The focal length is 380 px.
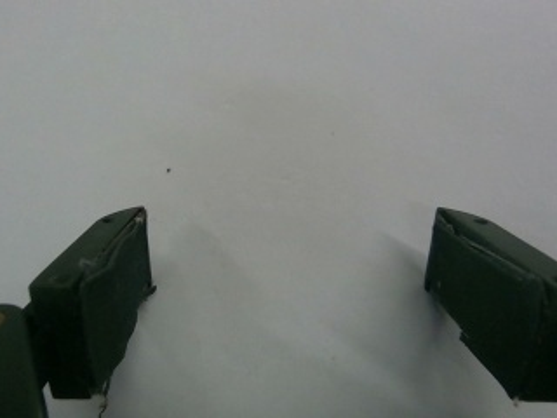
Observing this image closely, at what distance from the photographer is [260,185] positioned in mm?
121

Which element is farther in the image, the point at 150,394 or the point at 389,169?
the point at 389,169

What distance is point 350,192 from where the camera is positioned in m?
0.121

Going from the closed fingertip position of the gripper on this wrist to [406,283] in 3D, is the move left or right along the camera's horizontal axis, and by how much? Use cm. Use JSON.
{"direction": "right", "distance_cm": 3.3}

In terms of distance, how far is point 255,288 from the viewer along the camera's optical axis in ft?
0.344

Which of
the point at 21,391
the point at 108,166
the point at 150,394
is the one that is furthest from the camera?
the point at 108,166

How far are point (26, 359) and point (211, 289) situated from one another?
0.056m

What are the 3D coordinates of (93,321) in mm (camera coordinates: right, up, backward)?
(-32, -19, -62)

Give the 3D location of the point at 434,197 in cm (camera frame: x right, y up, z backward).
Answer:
(4.9, 0.4, -12.2)

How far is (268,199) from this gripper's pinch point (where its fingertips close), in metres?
0.012

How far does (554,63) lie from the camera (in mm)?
154

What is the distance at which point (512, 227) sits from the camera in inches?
4.68

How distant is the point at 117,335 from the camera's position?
0.070 metres

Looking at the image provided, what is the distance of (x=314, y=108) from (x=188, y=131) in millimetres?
45

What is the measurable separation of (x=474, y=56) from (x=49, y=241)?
6.62 inches

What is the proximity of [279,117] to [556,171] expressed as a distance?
0.308 ft

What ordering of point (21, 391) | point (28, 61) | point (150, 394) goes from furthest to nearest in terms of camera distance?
point (28, 61) → point (150, 394) → point (21, 391)

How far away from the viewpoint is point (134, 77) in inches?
5.54

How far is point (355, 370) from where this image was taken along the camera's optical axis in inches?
3.80

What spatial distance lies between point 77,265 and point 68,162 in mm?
72

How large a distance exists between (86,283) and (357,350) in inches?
2.72

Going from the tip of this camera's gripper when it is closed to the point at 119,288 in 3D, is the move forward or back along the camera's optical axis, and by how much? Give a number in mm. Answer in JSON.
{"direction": "back", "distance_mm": 42}

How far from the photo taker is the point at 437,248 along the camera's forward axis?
86mm

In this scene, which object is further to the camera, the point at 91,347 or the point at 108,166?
the point at 108,166

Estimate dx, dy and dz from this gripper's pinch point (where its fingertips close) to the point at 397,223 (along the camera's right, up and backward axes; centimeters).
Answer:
(3.4, 0.2, -0.4)

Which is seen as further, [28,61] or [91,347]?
[28,61]

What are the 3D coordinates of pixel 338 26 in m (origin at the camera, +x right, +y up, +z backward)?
(0.025, 0.076, -0.159)
